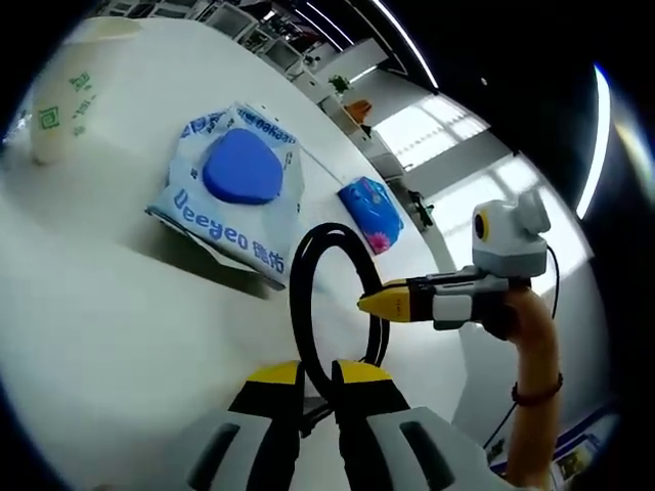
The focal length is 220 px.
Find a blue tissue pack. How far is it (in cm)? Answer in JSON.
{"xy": [364, 198], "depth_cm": 34.8}
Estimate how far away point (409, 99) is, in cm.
350.4
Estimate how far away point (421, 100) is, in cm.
333.7
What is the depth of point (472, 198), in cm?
225.5
